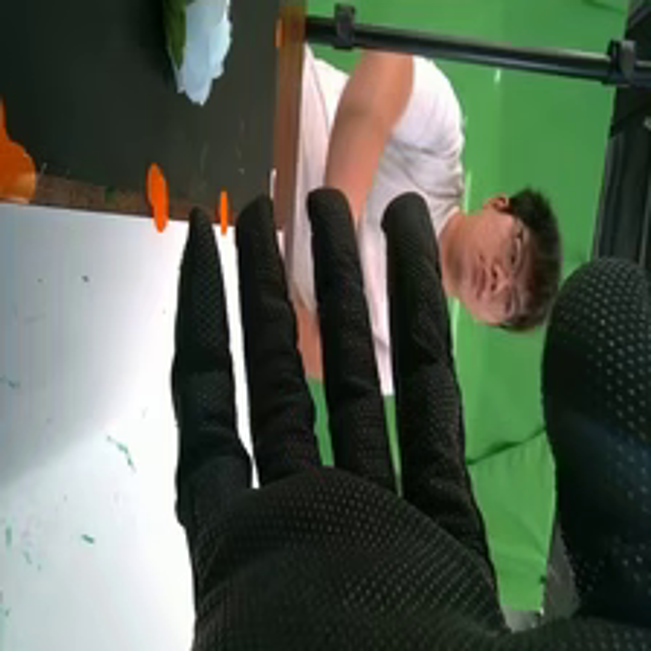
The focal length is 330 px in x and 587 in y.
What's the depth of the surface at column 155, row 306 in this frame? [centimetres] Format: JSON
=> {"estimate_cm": 18.7}
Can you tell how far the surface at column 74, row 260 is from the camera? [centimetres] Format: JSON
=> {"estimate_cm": 13.1}
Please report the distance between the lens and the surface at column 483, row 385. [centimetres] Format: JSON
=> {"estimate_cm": 138.9}
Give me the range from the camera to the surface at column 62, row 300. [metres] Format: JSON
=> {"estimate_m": 0.128}
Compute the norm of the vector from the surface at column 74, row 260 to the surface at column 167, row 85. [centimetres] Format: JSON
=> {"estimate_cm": 7.9}
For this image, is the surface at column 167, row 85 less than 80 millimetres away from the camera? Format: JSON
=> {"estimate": false}
